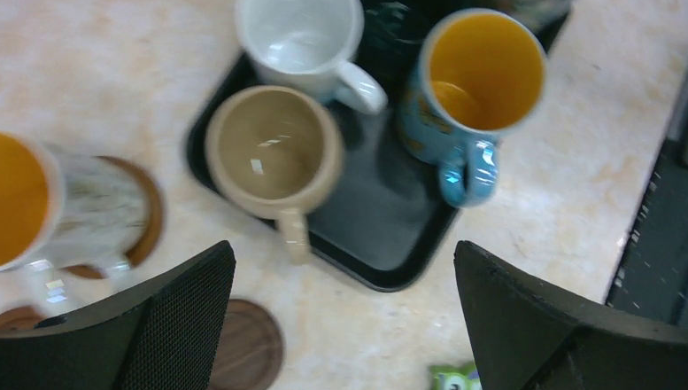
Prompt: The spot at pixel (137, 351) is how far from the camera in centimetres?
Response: 7.8 cm.

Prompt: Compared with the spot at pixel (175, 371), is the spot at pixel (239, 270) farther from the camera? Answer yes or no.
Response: Yes.

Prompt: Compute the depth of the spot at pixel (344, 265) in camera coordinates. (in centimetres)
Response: 33.1 cm.

